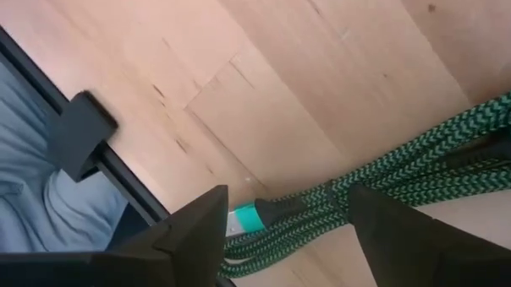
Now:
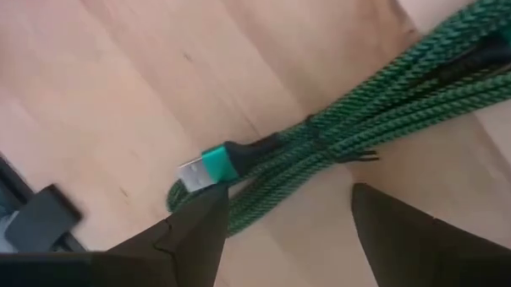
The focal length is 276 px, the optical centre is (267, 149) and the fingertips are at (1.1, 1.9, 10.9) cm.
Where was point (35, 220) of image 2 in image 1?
[72, 130]
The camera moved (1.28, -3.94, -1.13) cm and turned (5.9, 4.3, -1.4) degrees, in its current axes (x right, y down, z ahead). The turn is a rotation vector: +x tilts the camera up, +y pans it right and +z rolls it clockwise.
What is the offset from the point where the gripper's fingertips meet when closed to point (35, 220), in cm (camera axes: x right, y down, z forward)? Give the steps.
Same point in image 1: (72, 130)
Lens distortion: small
Corrected for the turn = (72, 130) rotated by (-5.9, -4.3, 1.4) degrees = (40, 153)
Parallax in y = 153 - 220 = -67 px
Pixels from centre = 153 - 149 = 4 px
Depth = (focal length * move down - pixels from centre * move ahead) / parallax = (276 * (-3.94) - 4 * (-1.13)) / (-67) = (-1087.44 - (-4.52)) / (-67) = -1082.92 / (-67) = 16.2 cm
Right of the camera: about -13.8 cm
Down from the camera: about 4.3 cm
Offset = (right, down, depth) - fingertips = (-13.8, 4.3, 16.2) - (1.1, 1.9, 10.9) = (-14.9, 2.4, 5.3) cm
Is that point where the fingertips would close? no
